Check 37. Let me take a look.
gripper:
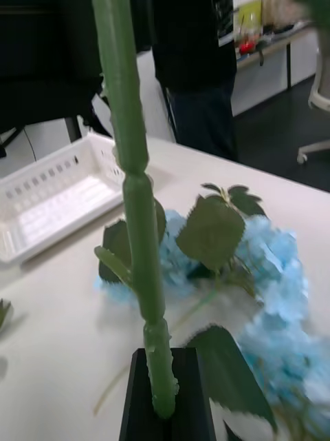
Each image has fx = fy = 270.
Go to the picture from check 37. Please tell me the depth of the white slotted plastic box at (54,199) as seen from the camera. ~76.4 centimetres
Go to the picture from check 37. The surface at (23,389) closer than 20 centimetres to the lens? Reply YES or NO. NO
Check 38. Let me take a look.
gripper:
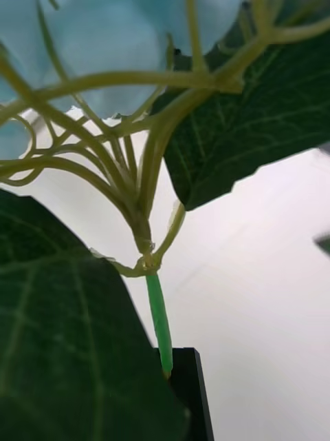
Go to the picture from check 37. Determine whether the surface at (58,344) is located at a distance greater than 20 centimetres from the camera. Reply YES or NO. YES
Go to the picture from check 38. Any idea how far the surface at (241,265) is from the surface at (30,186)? ~44.4 centimetres
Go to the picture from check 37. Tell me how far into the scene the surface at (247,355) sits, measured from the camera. ~26.6 centimetres
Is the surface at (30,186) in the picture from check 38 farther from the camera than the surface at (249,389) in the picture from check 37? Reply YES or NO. YES
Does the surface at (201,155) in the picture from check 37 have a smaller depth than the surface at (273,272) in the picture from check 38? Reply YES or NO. NO
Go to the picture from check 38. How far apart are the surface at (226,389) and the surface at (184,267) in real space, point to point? ~16.4 centimetres
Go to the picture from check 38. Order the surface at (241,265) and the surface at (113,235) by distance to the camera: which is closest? the surface at (241,265)
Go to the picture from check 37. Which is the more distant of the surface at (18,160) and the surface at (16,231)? the surface at (18,160)
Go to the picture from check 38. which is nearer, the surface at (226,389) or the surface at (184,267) the surface at (226,389)
